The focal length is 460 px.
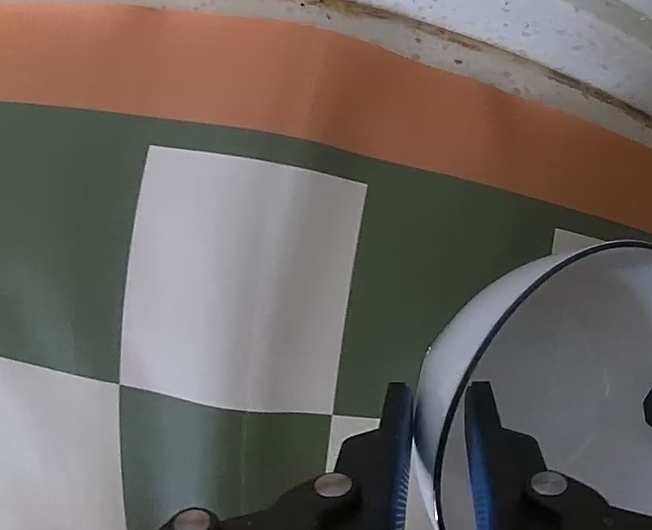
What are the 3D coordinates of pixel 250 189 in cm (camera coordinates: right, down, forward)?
(-2.5, -2.4, 14.5)

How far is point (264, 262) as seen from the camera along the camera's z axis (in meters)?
0.147

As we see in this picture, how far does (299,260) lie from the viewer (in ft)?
0.487

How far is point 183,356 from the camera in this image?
0.145 meters

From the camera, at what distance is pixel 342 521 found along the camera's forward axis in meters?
0.073

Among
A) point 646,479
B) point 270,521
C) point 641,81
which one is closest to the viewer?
point 270,521

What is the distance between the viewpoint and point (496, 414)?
94mm

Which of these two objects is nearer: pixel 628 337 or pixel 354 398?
pixel 628 337

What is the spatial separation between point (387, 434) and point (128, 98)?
0.130m

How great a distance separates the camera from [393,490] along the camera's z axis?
7.8cm

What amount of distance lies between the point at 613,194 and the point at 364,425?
13.8 centimetres

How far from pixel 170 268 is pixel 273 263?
0.112 feet

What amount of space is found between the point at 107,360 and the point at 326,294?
7.9 centimetres

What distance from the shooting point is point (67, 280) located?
139 millimetres

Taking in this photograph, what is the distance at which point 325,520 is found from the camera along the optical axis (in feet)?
0.233

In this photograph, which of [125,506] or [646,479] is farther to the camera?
[125,506]

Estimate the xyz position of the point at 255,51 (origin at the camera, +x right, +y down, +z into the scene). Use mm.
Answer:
(-27, -70, 141)
